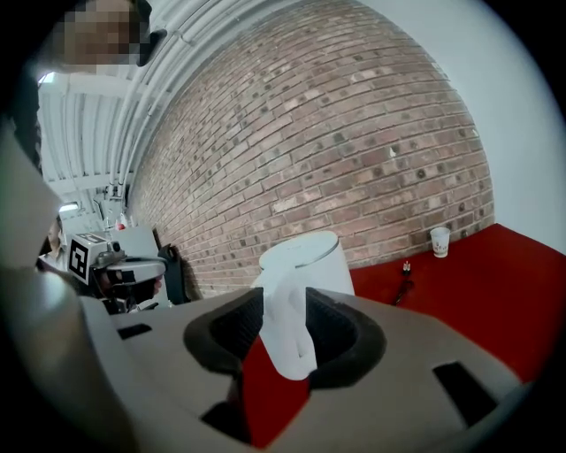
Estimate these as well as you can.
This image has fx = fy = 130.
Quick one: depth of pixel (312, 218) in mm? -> 551 mm
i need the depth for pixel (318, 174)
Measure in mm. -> 504 mm
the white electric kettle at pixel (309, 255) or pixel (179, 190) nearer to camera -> the white electric kettle at pixel (309, 255)
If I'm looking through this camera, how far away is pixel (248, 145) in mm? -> 593 mm
